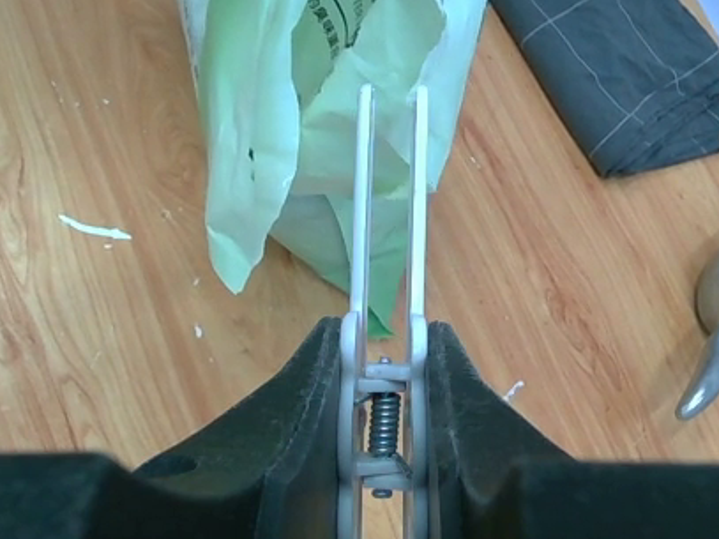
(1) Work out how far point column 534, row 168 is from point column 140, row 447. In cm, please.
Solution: It comes to 31.3 centimetres.
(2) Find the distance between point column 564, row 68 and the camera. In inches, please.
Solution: Maybe 19.6 inches.
